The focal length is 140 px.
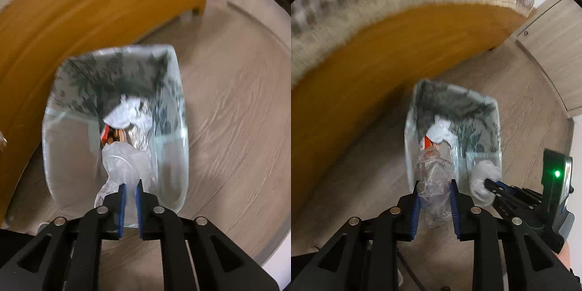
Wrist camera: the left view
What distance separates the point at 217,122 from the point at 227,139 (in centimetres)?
6.2

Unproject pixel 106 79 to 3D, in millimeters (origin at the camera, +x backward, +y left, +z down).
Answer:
(-301, 93, -163)

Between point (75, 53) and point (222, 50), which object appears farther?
point (222, 50)

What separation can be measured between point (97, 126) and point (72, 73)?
0.160 metres

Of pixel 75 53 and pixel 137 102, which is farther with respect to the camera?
pixel 137 102

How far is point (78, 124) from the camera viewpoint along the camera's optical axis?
11.13 inches

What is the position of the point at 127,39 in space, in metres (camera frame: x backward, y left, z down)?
(-0.341, 0.048, -0.339)

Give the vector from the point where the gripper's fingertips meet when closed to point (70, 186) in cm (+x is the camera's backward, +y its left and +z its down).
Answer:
(-10.6, 13.3, 4.1)

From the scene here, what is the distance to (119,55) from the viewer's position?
20.9 centimetres

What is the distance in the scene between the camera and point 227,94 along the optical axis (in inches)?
15.41

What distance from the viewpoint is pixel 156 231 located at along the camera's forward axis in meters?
0.070

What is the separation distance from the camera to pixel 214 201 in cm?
36.4

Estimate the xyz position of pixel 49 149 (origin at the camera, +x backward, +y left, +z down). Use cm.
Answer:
(-20.2, 17.0, 0.7)

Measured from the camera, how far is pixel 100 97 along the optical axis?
1.220 feet

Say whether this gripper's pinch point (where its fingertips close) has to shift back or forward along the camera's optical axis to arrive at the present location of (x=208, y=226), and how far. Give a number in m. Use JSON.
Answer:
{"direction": "back", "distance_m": 0.059}

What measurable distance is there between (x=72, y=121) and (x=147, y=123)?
193 millimetres

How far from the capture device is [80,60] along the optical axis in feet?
0.705

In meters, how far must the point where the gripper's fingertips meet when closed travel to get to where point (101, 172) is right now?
0.257

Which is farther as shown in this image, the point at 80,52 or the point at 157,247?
the point at 157,247

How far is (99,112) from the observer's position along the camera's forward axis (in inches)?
14.41

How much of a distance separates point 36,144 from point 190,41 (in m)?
0.696

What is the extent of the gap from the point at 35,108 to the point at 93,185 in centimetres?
25.5

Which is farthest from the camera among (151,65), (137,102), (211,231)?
(137,102)

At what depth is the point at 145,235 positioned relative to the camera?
68mm

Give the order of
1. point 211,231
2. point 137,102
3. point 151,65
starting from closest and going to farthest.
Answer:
point 211,231 → point 151,65 → point 137,102

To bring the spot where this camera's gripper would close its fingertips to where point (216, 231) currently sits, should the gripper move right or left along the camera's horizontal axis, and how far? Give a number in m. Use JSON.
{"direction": "right", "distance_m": 0.058}

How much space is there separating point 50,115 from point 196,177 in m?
0.396
